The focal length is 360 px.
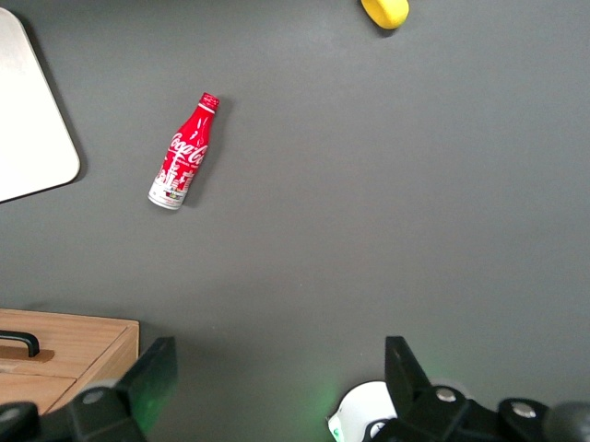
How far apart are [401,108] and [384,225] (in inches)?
7.94

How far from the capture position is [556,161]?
0.627 metres

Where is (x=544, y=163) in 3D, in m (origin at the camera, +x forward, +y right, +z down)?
(0.626, 0.436, -0.104)

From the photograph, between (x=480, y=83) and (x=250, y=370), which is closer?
(x=480, y=83)

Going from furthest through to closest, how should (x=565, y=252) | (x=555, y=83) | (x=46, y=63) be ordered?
(x=565, y=252), (x=555, y=83), (x=46, y=63)

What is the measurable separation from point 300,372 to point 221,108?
0.504m

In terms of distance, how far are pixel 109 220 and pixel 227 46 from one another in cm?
35.1

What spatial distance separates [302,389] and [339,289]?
8.50 inches

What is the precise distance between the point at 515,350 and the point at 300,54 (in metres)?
0.689

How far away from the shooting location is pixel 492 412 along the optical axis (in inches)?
3.80

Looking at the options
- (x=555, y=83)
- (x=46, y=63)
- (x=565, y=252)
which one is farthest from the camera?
(x=565, y=252)

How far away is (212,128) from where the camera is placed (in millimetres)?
586

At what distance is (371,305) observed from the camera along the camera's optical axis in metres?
0.661

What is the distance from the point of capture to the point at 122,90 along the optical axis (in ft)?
1.860

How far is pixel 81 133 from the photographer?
576mm

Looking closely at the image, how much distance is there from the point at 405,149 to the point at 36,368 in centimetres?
64.0

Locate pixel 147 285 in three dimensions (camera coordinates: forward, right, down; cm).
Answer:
(63.2, -27.2, 11.5)

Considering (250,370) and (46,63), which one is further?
(250,370)

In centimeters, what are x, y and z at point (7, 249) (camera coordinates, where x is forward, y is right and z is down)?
(60.5, -50.1, 4.7)

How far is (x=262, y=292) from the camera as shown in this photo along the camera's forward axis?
0.645 meters

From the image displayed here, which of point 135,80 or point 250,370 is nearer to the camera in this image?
point 135,80

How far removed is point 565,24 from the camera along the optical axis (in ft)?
1.913

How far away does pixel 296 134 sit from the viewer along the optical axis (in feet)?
1.950
